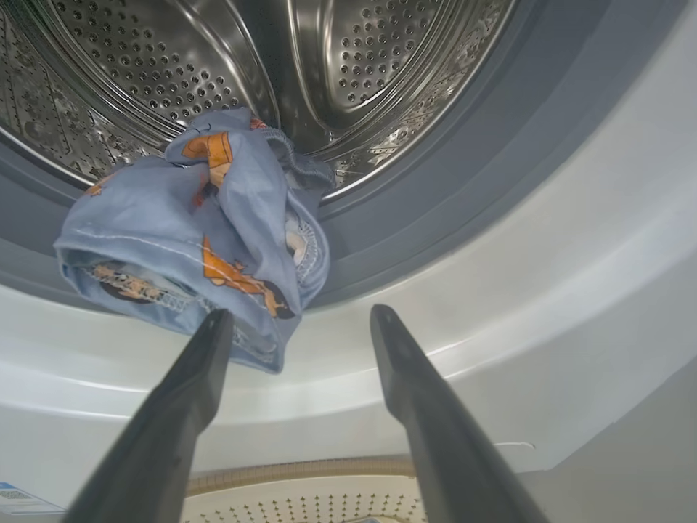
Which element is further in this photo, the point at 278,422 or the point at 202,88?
the point at 202,88

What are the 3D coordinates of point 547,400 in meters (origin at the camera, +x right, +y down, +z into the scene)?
(0.137, 0.096, 0.261)

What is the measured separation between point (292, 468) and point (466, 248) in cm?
22.5

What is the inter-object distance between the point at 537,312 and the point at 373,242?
10.2 centimetres

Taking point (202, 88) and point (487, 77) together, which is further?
point (202, 88)

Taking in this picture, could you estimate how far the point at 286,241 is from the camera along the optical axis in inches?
6.21

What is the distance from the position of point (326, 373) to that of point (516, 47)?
0.195 meters

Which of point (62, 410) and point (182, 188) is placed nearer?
point (182, 188)

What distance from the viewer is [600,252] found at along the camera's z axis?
0.179 metres

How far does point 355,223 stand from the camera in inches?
7.17

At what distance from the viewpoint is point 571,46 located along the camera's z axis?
0.416 feet

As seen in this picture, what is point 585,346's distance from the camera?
21.3 centimetres

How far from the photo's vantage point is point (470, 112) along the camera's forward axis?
0.561 feet

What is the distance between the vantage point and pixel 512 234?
171 mm

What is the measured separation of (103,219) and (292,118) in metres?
0.360

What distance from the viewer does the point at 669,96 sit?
134 mm

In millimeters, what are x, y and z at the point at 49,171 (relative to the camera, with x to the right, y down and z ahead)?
(-172, -52, 181)

